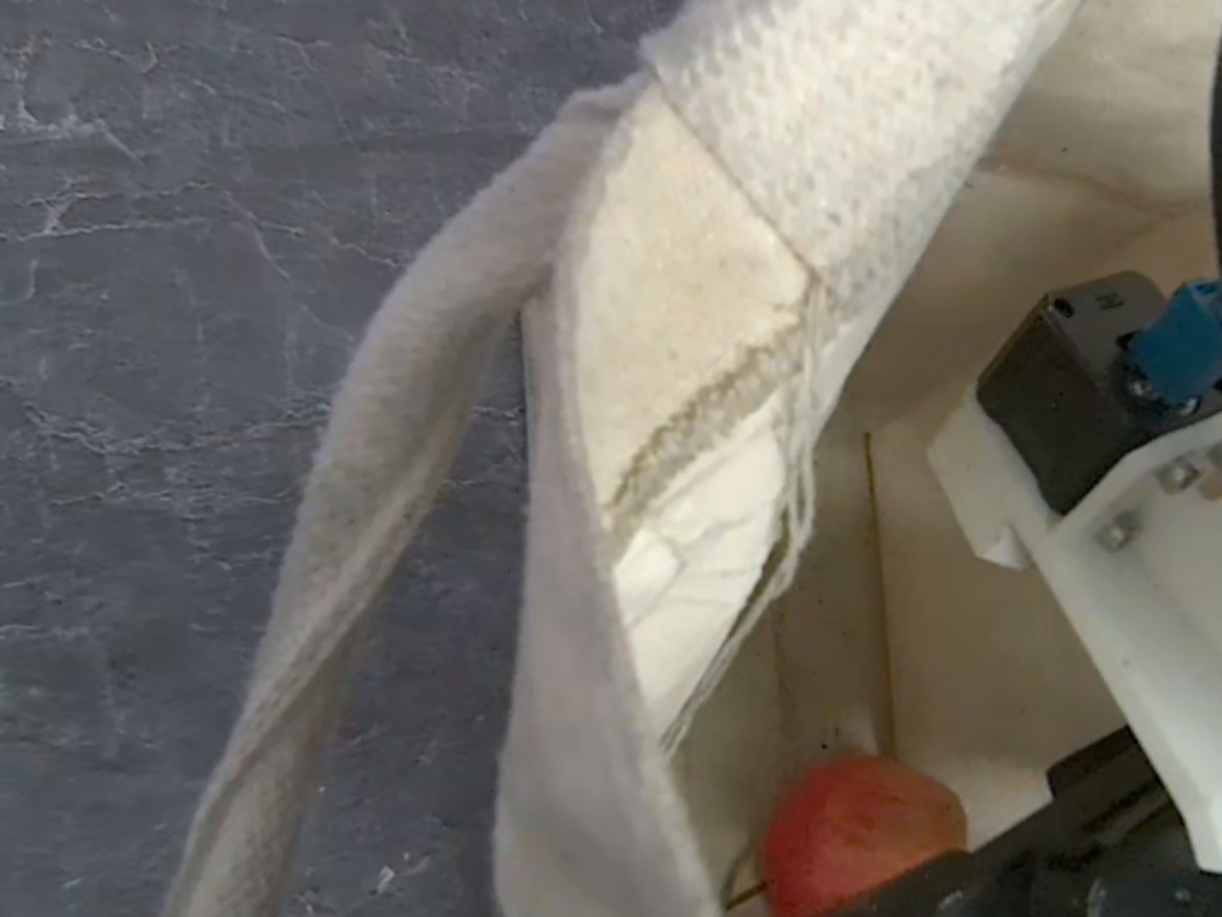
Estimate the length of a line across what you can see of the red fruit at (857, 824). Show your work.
True size ≈ 5.3 cm
Opposite edges: (763, 873), (939, 783)
Apparent size = √((939 - 763)² + (873 - 783)²) = 198 px
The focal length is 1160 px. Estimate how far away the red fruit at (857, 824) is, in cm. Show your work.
Distance from the camera = focal length · true size / apparent size = 1160 · 5.3 / 198 = 31.1 cm
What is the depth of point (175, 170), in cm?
34.0
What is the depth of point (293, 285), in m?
0.343
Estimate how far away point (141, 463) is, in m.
0.312
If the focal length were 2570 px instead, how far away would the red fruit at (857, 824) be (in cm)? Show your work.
Distance from the camera = focal length · true size / apparent size = 2570 · 5.3 / 198 = 68.8 cm
